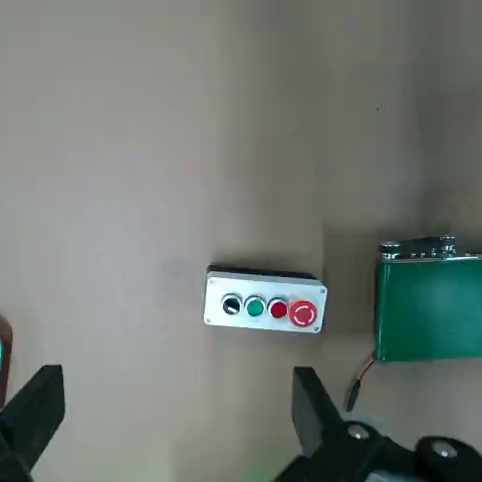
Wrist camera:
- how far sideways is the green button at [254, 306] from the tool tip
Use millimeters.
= right 76
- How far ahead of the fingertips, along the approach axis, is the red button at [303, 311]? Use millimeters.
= 374
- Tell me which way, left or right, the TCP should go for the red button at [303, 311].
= right
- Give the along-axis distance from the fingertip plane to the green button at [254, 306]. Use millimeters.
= 382
